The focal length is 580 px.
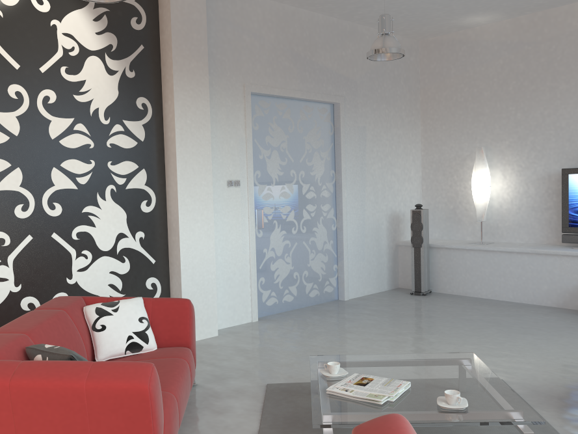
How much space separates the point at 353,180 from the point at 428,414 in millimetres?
4767

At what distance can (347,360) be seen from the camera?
3.76m

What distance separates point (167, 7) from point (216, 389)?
3416mm

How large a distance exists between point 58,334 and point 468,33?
666cm

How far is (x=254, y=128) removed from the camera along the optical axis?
20.8ft

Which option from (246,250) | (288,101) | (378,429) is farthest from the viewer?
(288,101)

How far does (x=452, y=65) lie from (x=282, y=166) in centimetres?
309

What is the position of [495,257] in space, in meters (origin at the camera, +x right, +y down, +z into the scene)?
(2.51, 0.49, 7.05)

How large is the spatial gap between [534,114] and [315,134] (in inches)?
109

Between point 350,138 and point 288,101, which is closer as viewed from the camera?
point 288,101

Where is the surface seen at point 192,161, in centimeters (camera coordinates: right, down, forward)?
(-92, -52, 544)

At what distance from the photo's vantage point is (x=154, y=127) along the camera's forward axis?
5383 mm

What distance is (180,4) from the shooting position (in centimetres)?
533

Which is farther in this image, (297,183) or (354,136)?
(354,136)

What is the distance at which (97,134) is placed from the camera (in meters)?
5.00

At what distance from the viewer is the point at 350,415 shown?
285cm

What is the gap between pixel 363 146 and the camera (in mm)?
7512

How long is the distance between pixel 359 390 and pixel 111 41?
3.71 m

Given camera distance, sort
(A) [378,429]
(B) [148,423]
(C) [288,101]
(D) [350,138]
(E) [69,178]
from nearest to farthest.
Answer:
(A) [378,429] < (B) [148,423] < (E) [69,178] < (C) [288,101] < (D) [350,138]

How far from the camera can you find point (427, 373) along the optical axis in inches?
136

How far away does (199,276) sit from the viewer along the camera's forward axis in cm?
552

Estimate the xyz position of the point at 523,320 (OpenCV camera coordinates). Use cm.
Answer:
(242, 107, 596)
